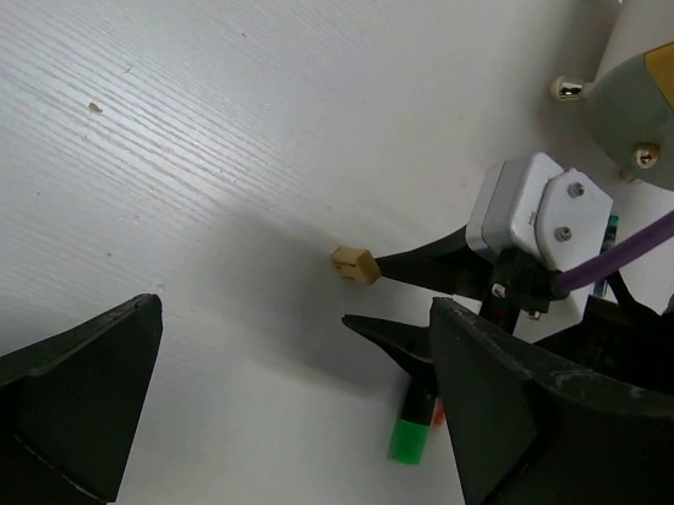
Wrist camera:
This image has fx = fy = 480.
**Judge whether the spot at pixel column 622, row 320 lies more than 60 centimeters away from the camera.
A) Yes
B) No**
B

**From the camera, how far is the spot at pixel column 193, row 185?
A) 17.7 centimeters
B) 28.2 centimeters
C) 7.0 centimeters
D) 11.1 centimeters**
B

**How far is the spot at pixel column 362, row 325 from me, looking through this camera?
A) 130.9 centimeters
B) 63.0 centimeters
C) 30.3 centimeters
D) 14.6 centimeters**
C

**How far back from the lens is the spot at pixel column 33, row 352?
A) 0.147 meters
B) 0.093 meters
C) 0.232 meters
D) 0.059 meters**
B

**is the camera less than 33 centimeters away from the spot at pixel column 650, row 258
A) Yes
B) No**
B

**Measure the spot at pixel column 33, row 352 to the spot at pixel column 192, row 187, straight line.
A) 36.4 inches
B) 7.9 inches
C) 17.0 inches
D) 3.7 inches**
B

